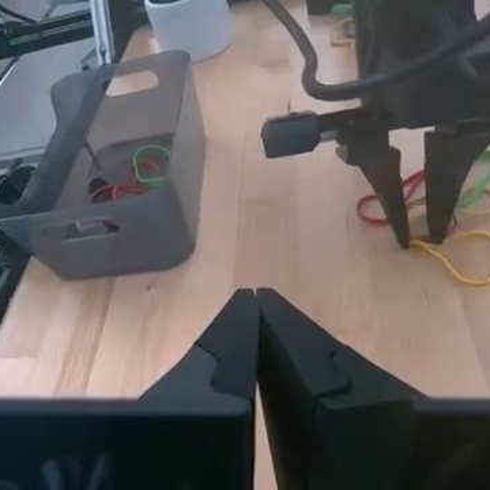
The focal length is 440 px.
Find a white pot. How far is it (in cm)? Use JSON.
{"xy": [191, 22], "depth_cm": 51.0}
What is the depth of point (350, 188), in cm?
34.0
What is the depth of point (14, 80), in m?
3.095
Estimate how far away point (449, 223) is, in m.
0.295
